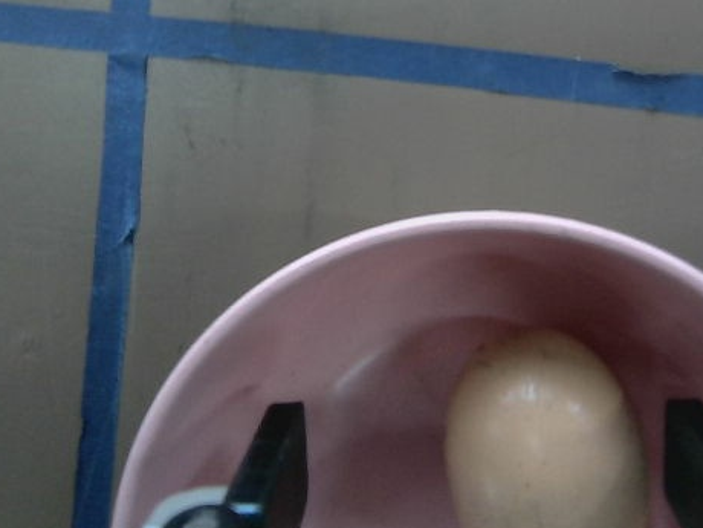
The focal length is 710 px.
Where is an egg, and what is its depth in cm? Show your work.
Position in the image: (543, 450)
Edge pixels: (447, 433), (638, 433)
Apparent size = 638 - 447 = 191 px
Real size ≈ 3.9 cm
Distance = focal length * real size / apparent size = 710 * 3.9 / 191 = 14.5 cm
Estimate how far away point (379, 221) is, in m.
0.18
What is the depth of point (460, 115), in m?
0.17
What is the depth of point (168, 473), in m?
0.13
